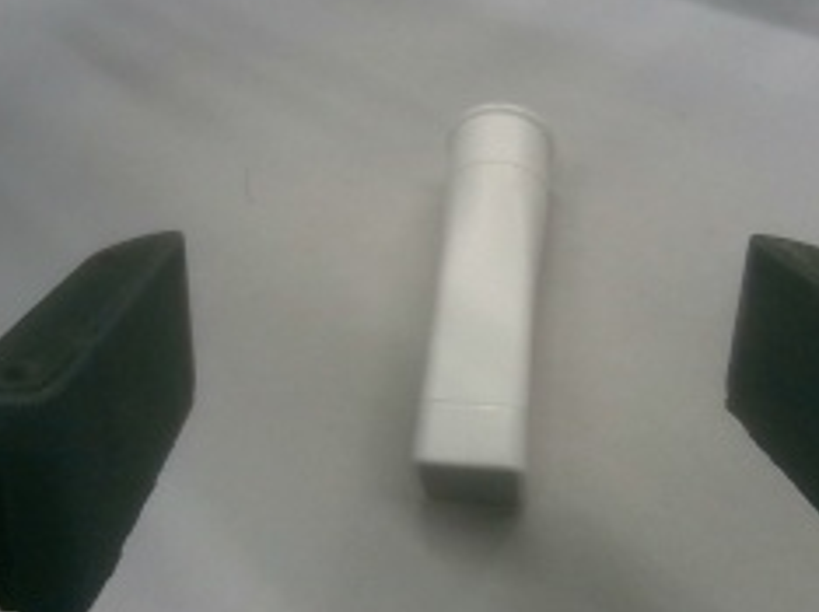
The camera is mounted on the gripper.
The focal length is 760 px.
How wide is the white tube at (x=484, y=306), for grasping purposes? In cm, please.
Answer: around 2.0 cm
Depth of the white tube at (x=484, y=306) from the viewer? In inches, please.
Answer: around 5.8 in
